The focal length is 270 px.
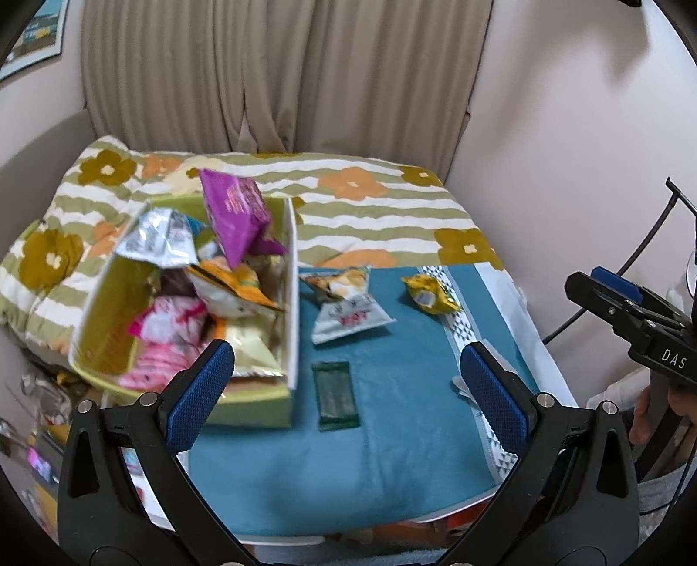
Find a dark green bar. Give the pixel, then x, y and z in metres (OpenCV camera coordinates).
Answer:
(336, 396), at (-0.017, 0.174, 0.339)

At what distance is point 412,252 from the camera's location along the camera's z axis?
92.5 cm

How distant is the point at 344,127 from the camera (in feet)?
4.063

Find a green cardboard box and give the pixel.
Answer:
(105, 305)

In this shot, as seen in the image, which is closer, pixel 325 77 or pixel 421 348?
pixel 421 348

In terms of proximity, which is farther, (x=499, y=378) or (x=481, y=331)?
(x=481, y=331)

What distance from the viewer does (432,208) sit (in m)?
1.152

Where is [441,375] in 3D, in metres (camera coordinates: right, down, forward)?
(0.148, 0.168, 0.384)

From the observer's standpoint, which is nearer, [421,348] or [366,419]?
[366,419]

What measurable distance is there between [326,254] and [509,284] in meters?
0.552

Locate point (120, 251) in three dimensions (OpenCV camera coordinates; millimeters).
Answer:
(-293, -23, 252)

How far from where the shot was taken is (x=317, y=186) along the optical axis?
3.686 feet

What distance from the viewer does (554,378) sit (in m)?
0.346

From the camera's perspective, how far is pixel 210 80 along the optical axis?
88.7 centimetres

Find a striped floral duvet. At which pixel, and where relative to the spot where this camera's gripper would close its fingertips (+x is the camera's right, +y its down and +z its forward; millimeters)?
(370, 205), offset (95, -306, 967)

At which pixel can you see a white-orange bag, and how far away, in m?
(349, 309), 0.382 m

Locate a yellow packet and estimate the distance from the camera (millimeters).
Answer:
(429,294), 453 millimeters

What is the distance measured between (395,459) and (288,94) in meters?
1.383

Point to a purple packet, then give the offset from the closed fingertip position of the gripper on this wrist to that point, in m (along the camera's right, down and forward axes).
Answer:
(235,213), offset (-0.137, -0.103, 0.172)

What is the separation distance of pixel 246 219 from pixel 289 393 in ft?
0.676

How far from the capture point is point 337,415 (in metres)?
0.319

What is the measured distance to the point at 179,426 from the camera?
6.1 cm

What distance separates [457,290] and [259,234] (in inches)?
16.19
